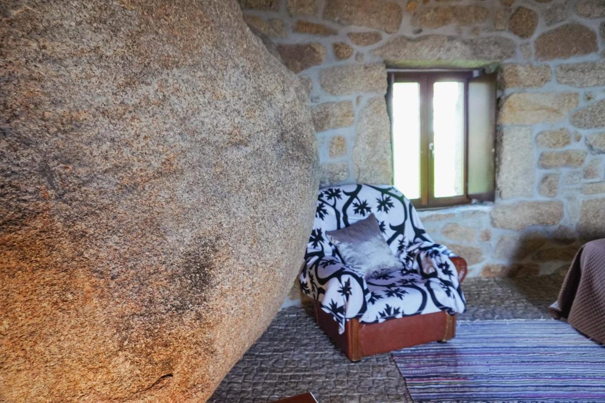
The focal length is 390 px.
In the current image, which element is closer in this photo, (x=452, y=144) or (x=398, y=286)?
(x=398, y=286)

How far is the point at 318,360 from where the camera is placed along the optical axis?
79.0 inches

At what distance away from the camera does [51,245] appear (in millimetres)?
640

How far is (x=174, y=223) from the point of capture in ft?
2.44

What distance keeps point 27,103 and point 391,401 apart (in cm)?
165

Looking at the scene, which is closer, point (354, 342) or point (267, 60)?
point (267, 60)

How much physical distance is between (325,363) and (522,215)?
2048 millimetres

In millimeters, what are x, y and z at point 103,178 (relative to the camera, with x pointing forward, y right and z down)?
(687, -348, -40)

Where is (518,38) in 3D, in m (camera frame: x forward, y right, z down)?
(2.85, 1.57, -1.19)

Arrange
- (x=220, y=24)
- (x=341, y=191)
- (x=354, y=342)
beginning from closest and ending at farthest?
(x=220, y=24), (x=354, y=342), (x=341, y=191)

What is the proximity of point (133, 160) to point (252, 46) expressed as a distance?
0.43m

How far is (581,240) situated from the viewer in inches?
123

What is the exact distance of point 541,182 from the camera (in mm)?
3018

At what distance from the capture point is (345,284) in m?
1.90

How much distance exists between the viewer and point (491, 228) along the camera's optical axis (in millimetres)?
3043

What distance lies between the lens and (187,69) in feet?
2.58

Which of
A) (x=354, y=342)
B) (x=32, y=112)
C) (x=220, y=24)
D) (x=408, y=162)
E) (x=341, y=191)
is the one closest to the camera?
(x=32, y=112)

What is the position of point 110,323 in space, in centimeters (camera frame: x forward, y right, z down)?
(69, -34, 21)

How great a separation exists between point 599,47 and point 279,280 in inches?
127

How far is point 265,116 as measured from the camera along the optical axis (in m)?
0.93

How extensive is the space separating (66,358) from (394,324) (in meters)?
1.63

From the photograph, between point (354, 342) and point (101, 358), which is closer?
point (101, 358)

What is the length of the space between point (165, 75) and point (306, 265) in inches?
64.7
